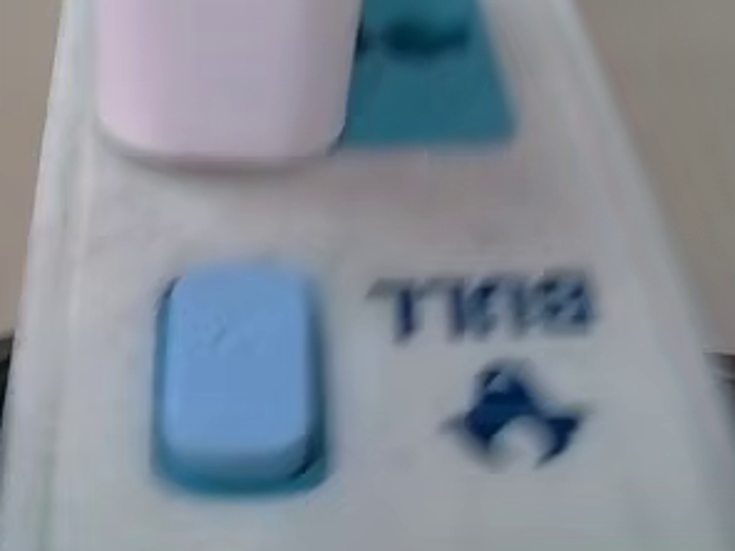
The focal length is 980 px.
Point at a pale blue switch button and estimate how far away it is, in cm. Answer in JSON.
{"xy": [242, 430], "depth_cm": 6.9}
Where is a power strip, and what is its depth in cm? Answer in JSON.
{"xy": [373, 450], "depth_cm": 7.1}
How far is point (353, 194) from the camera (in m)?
0.08
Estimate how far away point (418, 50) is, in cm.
9.5
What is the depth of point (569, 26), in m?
0.10
